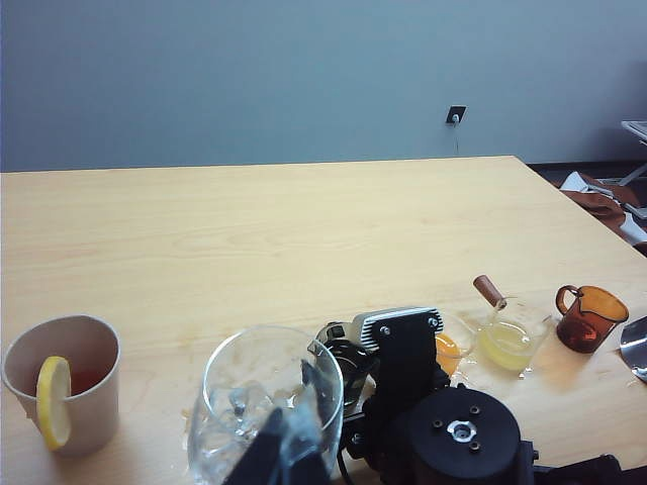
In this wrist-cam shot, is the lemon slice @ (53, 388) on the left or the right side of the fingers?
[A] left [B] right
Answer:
A
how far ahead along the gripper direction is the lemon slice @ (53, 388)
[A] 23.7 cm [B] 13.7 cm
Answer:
B
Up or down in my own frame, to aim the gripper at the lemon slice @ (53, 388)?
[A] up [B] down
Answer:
B
